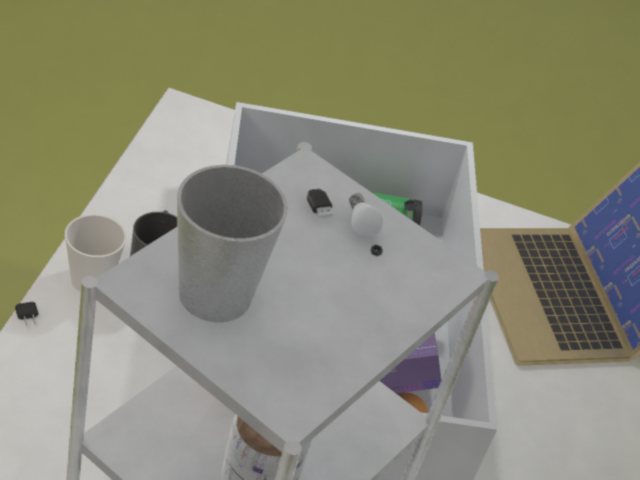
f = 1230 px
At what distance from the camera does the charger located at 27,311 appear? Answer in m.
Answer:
around 1.82 metres
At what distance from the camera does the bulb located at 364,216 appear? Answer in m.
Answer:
around 1.09 metres
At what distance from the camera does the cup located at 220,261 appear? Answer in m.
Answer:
around 0.94 metres
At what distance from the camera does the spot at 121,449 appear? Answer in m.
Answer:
around 1.16 metres
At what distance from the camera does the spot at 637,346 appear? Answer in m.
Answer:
around 1.99 metres
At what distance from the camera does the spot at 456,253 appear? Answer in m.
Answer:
around 1.12 metres
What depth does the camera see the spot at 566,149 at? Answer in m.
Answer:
around 3.41 metres
